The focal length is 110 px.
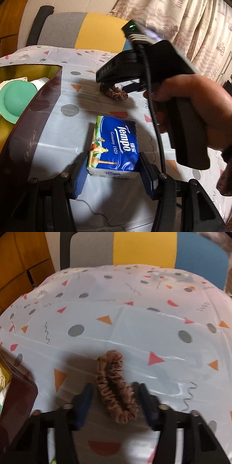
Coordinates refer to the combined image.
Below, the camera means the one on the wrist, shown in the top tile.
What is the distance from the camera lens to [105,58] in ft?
2.050

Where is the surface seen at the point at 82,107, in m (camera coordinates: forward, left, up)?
(0.182, 0.057, 0.016)

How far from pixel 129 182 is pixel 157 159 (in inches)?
2.58

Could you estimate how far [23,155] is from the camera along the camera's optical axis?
6.3 centimetres

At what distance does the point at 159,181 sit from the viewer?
69 millimetres

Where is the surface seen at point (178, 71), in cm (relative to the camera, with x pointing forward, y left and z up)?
(8.3, -5.8, 4.2)

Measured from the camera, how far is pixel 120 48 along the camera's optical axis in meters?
0.769

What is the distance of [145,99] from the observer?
29.6cm

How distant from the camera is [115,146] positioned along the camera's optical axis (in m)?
0.110

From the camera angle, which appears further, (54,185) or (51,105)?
(51,105)

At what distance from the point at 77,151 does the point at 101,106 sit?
0.343ft

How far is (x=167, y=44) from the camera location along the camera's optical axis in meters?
0.077

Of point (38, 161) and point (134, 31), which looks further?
point (134, 31)

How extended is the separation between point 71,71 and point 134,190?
0.316m

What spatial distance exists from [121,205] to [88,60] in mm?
536

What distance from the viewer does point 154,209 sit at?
3.41 inches

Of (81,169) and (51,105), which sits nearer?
(81,169)
